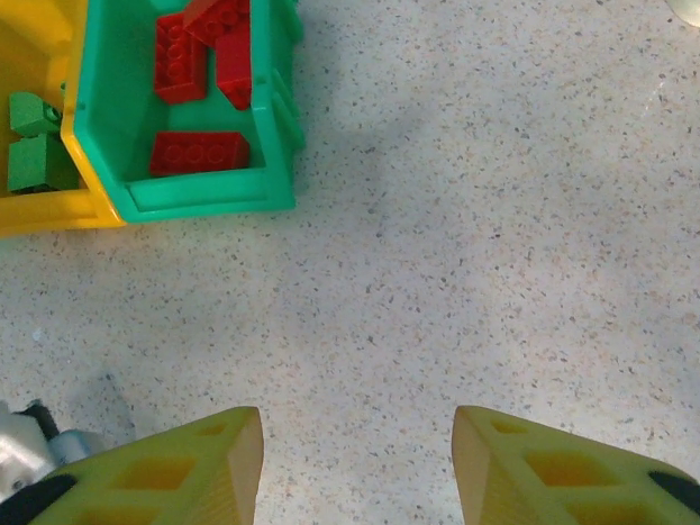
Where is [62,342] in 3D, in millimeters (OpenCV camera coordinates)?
(-213, 59, 322)

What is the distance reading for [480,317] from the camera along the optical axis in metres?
0.267

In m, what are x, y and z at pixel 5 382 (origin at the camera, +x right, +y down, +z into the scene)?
(-0.258, 0.090, 0.325)

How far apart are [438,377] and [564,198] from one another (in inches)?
5.32

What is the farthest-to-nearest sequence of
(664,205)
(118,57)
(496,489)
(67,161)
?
(67,161) → (118,57) → (664,205) → (496,489)

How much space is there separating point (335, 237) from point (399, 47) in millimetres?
147

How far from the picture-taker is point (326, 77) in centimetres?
32.4

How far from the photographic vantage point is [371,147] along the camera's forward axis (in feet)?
1.000

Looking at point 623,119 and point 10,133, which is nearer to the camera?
point 623,119

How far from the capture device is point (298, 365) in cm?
28.3

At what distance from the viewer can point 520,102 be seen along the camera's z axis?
290 millimetres

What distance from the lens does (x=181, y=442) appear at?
0.073m

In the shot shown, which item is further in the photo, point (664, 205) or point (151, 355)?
point (151, 355)

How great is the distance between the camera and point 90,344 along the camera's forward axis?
1.041 ft

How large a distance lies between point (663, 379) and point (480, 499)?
0.739ft

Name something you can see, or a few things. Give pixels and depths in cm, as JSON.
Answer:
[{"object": "yellow bin", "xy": [34, 213], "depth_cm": 30.1}]

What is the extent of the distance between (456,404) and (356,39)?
0.865 feet

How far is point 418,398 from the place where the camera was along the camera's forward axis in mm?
264
